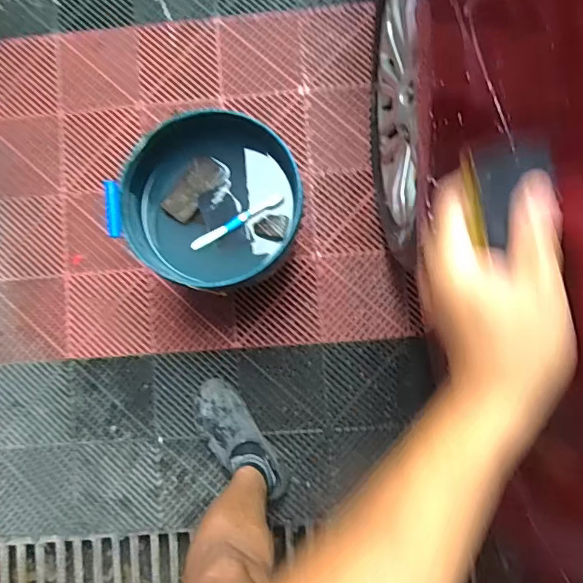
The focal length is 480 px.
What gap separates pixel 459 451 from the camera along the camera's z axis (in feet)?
0.907

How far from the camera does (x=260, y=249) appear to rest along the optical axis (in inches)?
34.75

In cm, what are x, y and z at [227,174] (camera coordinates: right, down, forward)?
(-11.8, -21.5, 87.7)

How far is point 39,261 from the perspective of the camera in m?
1.179

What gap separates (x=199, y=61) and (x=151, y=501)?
3.509 ft

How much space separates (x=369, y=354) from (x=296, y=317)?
190 mm

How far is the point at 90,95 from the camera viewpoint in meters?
1.195

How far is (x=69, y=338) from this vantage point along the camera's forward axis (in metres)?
1.161

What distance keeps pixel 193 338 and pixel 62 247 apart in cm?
39.5

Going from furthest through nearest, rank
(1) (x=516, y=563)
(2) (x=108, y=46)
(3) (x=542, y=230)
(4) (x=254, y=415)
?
(2) (x=108, y=46)
(4) (x=254, y=415)
(1) (x=516, y=563)
(3) (x=542, y=230)

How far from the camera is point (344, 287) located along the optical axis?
3.637ft

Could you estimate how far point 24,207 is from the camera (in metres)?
1.199

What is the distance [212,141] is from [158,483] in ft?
2.567

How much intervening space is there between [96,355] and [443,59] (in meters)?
1.037

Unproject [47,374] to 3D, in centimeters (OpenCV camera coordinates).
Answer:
(-58.5, 19.9, 114.2)

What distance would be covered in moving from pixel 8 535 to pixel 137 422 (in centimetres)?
44.9

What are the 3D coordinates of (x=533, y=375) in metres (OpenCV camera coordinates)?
(0.136, 0.047, 0.268)

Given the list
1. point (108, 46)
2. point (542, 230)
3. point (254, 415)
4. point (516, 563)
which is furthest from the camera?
point (108, 46)

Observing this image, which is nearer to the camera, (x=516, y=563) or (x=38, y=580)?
(x=516, y=563)

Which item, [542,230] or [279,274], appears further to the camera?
[279,274]

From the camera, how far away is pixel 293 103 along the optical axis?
1.164 m

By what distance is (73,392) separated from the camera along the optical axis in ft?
3.723
